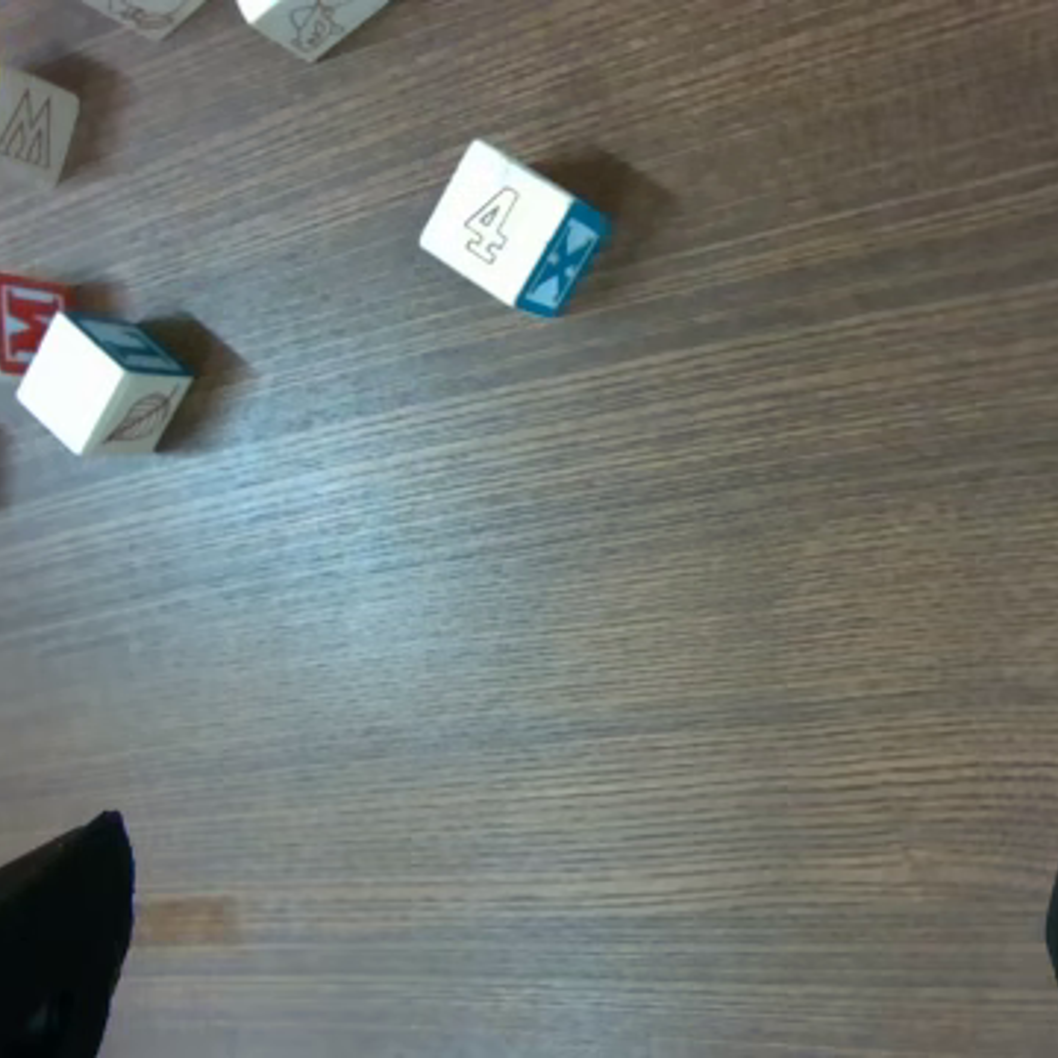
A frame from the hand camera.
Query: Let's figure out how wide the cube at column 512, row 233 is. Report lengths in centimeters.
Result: 3.9 centimeters
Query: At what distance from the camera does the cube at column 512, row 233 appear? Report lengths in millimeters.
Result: 229 millimeters
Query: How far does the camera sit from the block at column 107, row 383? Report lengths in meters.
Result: 0.268 meters
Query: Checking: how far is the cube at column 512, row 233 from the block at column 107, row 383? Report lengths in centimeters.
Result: 12.8 centimeters
